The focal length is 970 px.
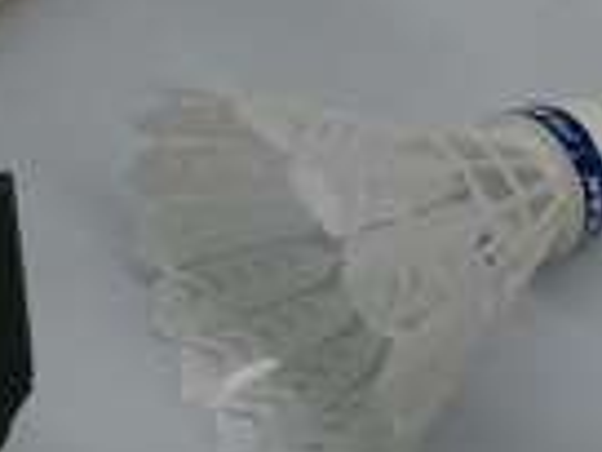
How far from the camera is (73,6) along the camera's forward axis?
7.50 inches

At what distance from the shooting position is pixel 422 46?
7.43 inches

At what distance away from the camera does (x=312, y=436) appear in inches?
6.06

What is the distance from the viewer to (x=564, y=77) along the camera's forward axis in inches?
7.31

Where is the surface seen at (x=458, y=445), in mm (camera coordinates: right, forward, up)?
(25, 154, -34)

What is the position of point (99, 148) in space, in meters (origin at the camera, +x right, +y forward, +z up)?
(-0.036, 0.176, 0.014)

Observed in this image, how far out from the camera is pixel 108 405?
156 mm

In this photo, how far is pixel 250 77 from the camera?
183 millimetres

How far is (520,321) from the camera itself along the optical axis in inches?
6.42

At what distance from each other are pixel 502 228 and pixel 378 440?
0.131 ft

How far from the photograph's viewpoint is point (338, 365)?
159 mm

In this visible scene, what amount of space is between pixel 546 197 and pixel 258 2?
0.254 ft

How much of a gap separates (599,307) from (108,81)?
0.099m

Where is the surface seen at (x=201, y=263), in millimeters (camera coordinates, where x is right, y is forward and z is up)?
(-17, 166, -6)

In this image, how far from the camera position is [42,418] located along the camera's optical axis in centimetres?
15.4

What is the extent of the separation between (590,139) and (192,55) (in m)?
0.078

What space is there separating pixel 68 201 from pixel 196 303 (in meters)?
0.030
